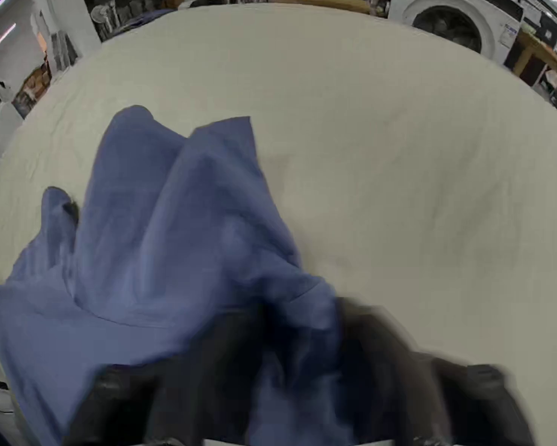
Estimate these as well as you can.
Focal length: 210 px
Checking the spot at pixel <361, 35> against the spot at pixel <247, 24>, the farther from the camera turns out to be the spot at pixel <247, 24>.
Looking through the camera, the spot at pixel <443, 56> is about 223 millimeters away.
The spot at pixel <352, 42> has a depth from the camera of 242 millimeters.
